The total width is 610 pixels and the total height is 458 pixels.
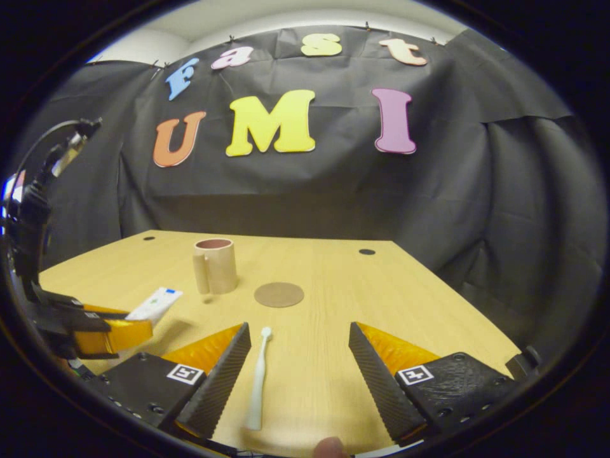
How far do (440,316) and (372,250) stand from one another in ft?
1.269

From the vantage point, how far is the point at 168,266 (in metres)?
0.437

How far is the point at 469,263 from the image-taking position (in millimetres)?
614

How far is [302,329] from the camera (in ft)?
0.832

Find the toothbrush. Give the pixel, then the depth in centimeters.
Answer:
(258, 378), 15.2 centimeters

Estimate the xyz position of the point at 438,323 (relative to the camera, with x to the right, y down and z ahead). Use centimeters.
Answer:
(21.2, 16.7, 23.8)

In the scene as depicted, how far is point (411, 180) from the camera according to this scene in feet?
2.140

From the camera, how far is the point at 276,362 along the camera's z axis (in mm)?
186

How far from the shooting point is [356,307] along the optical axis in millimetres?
309

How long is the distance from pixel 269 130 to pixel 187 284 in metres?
0.688

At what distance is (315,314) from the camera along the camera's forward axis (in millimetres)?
292

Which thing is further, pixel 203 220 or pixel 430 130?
pixel 203 220

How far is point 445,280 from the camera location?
663mm

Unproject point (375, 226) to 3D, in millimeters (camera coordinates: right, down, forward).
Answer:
(262, -13, 731)

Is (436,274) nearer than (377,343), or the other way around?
(377,343)

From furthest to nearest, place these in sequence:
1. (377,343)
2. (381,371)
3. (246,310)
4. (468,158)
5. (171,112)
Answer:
1. (171,112)
2. (468,158)
3. (246,310)
4. (377,343)
5. (381,371)

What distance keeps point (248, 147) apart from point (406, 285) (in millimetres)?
761

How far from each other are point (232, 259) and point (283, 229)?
431 mm
